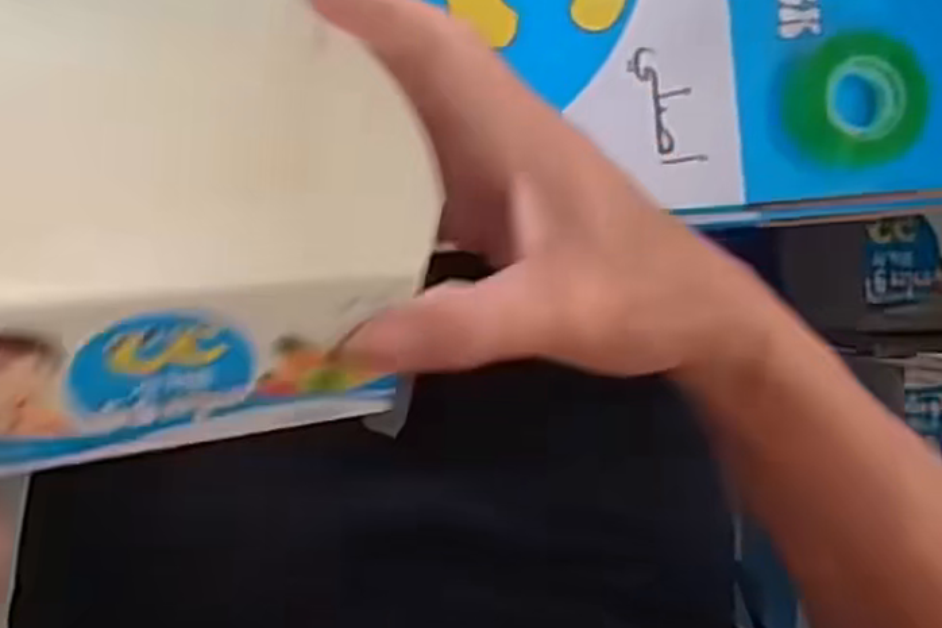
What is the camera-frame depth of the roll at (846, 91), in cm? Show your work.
Edge pixels: (779, 100), (930, 100)
Real span across the line of sight ≈ 6.3 cm
Span in the image = 930 - 779 = 151 px
Focal length ≈ 960 px
Distance = focal length · real span / span in the image = 960 · 6.3 / 151 = 40.1 cm
